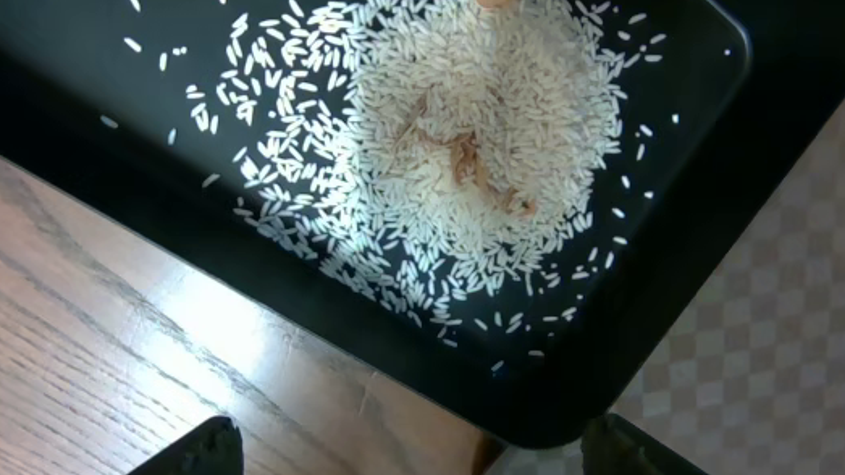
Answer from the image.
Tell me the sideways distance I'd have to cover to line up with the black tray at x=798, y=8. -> Around 13.3 centimetres right.
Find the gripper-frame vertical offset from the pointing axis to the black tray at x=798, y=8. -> The gripper should go 7.1 centimetres up.
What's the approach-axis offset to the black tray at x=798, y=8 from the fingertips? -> 12.6 centimetres more.
